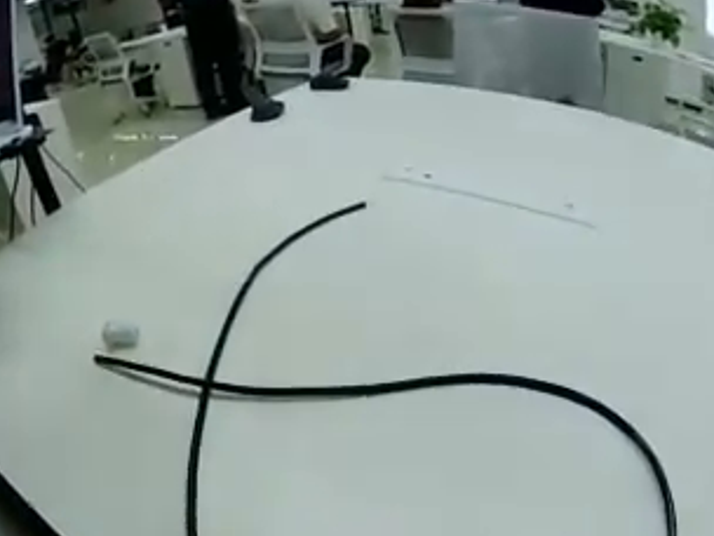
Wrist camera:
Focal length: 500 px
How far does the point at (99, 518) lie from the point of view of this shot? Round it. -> 26 centimetres from the camera.
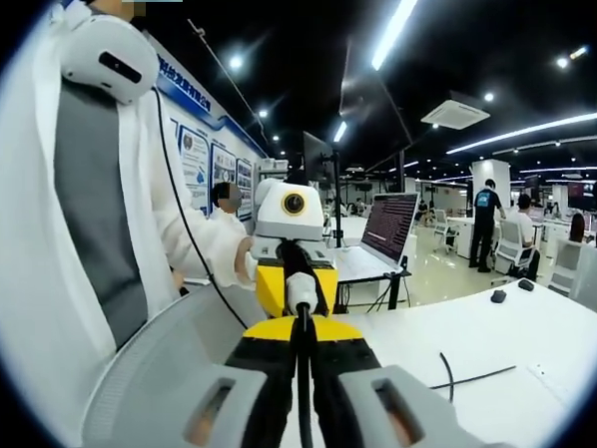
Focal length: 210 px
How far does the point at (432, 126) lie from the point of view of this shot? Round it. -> 308 centimetres from the camera.
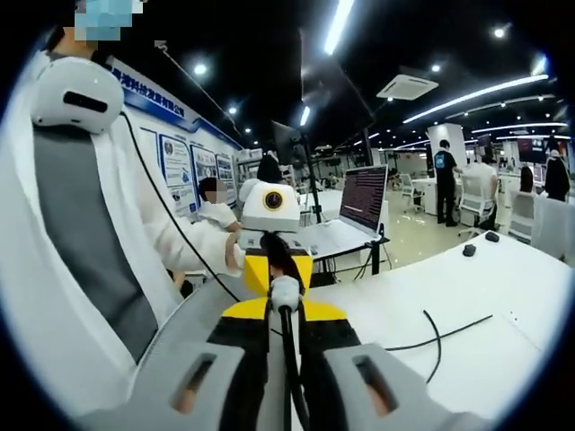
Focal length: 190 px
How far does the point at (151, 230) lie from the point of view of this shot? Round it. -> 28 centimetres from the camera.
